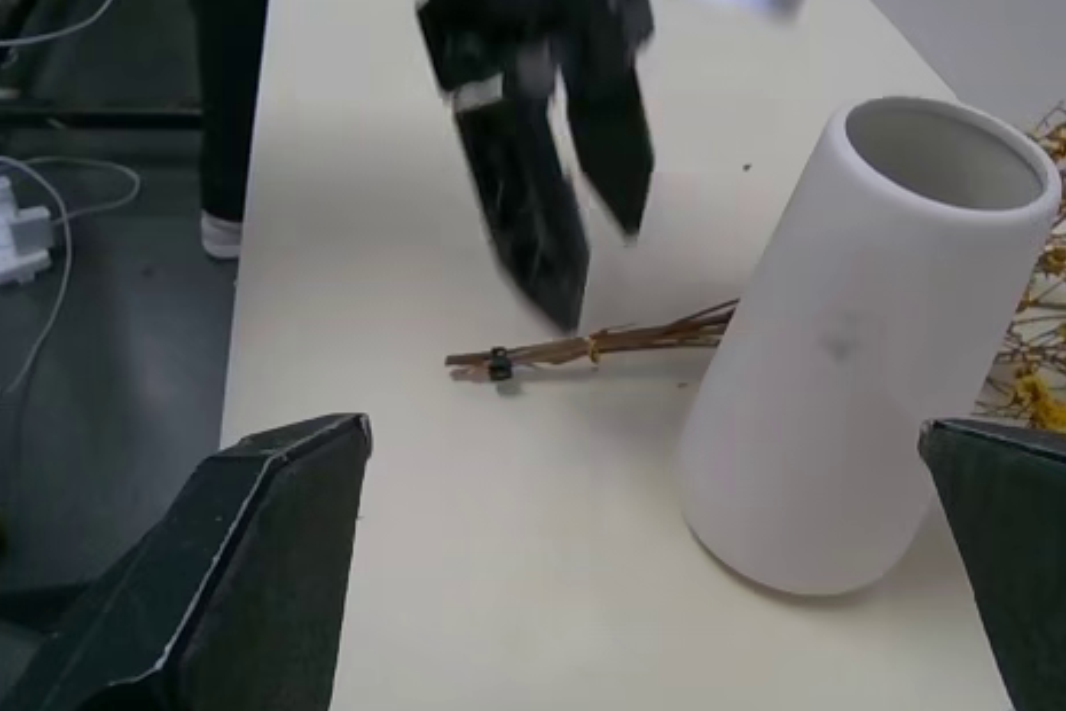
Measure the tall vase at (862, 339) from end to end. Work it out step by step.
Actual size ≈ 15.1 cm
Edges: (754, 578), (967, 108)
Apparent size = √((967 - 754)² + (578 - 108)²) = 516 px
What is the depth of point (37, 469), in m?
1.11
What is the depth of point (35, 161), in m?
1.51
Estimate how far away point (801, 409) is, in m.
0.24
